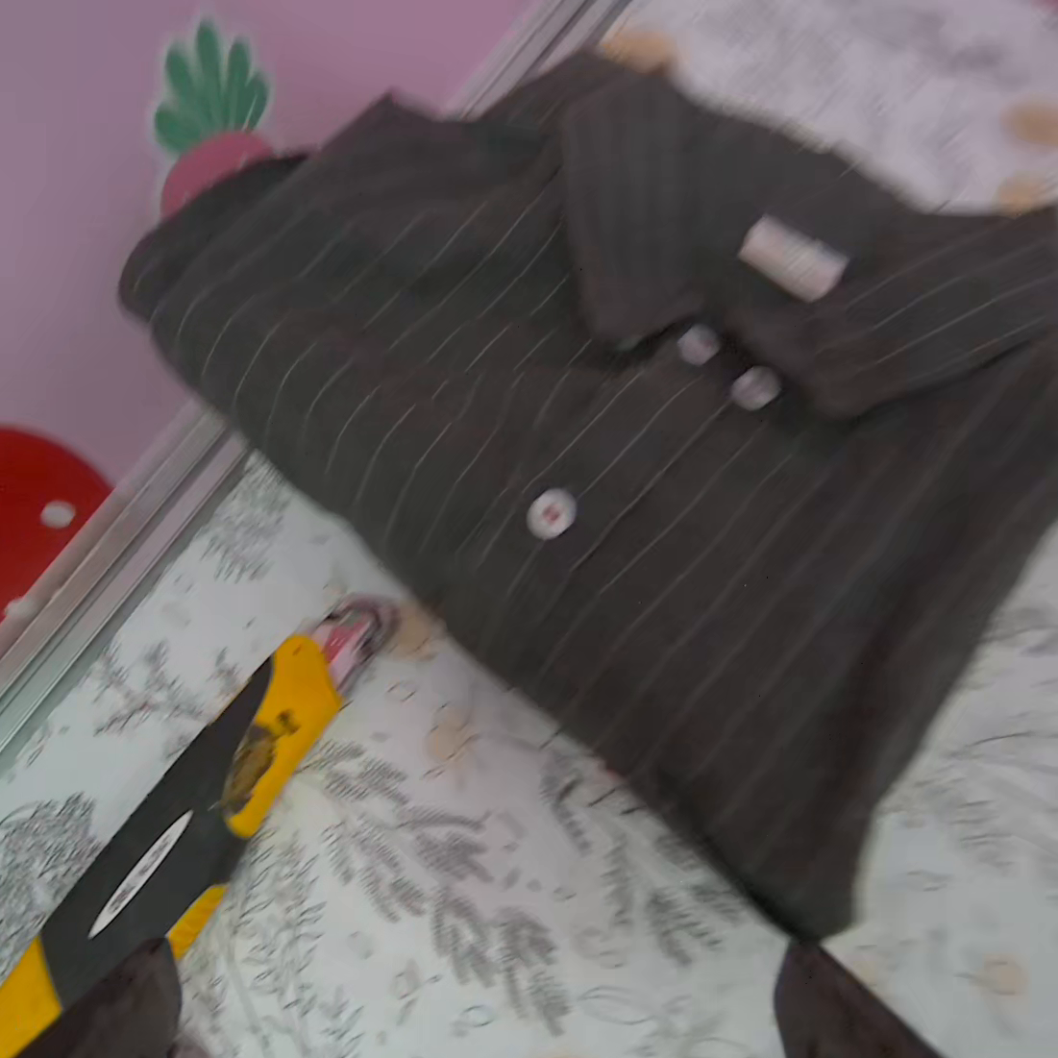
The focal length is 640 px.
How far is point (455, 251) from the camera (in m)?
0.209
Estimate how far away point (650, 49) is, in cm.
30.9
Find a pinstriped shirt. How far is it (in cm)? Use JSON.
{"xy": [722, 574], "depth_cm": 18.0}
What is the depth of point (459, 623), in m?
0.189
